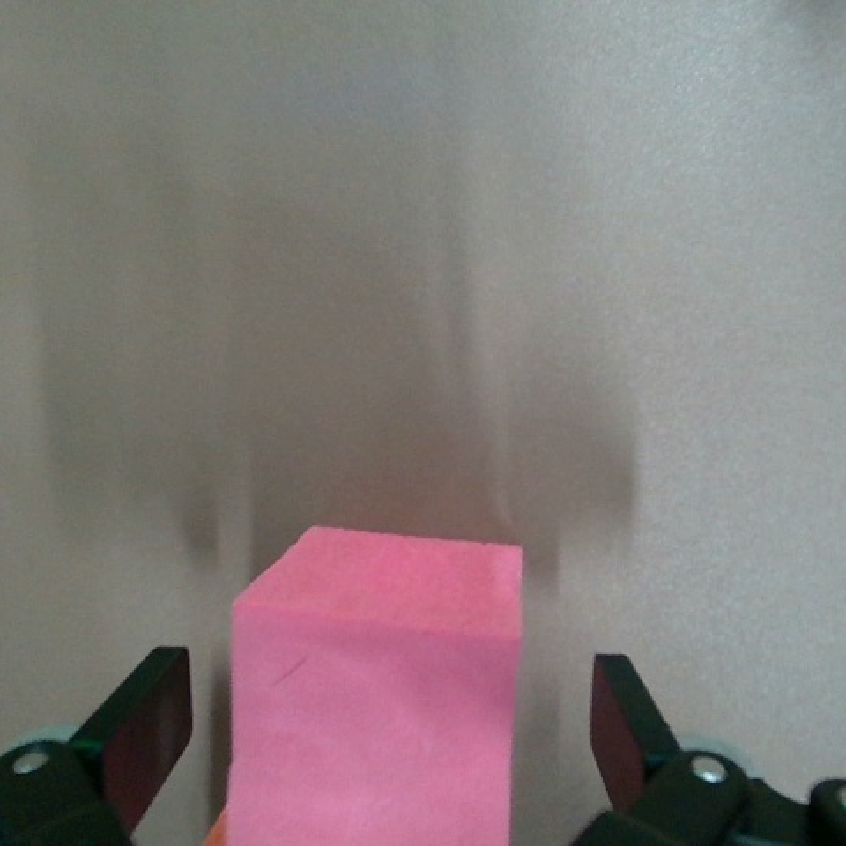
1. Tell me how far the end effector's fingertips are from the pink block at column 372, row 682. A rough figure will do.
38 mm
